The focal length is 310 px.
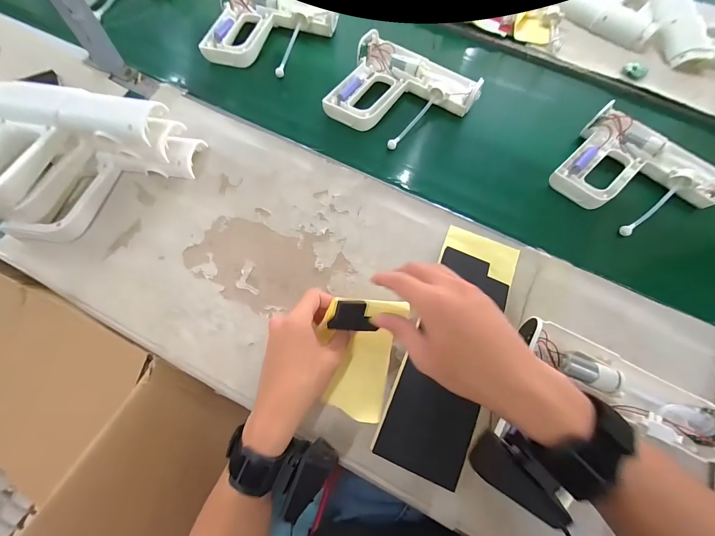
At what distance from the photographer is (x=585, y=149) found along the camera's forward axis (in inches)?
18.83

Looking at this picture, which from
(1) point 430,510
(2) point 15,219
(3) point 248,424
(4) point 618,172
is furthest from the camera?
(4) point 618,172

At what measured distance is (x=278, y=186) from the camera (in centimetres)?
44.0

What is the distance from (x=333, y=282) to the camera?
39.8 centimetres

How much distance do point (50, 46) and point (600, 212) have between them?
36.62 inches

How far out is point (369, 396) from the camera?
349mm

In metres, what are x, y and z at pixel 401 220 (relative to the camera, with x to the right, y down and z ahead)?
(0.060, -0.065, 0.424)

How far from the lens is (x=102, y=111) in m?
0.36

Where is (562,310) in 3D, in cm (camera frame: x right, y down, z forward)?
(25.8, 5.4, 38.7)

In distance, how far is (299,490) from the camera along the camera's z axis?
0.895ft

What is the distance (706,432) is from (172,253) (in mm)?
639

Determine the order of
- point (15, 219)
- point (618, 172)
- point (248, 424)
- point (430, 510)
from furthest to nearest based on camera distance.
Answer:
point (618, 172) > point (15, 219) > point (430, 510) > point (248, 424)

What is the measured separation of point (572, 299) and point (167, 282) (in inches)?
20.25

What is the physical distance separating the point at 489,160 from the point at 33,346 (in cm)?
69.2

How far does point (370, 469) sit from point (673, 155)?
61.6 cm

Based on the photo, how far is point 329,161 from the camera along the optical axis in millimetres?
457

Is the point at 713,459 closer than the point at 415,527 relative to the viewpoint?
Yes

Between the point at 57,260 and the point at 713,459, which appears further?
the point at 57,260

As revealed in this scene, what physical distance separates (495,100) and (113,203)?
2.137 feet

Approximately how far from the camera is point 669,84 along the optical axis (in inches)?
22.82

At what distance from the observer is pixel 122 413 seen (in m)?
0.34

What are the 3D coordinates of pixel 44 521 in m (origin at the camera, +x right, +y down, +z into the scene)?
(-0.303, 0.246, 0.298)

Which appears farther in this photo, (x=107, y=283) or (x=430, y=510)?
(x=107, y=283)
